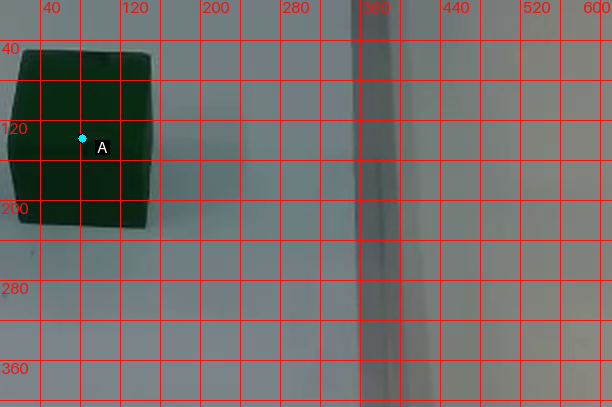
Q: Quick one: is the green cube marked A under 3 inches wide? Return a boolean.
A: True
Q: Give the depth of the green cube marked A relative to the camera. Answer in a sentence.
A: It's about 16.7 inches away.
